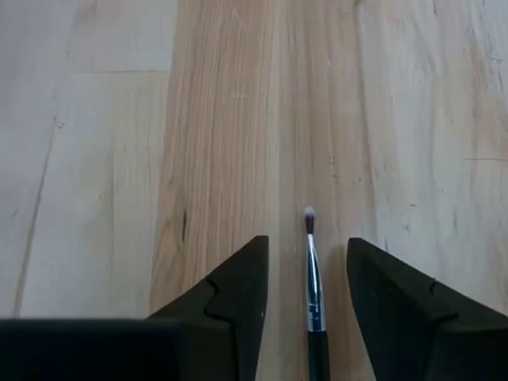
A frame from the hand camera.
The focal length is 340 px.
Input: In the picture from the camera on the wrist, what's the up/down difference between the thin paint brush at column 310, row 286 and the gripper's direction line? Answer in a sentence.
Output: That's 0.6in down, gripper frame.
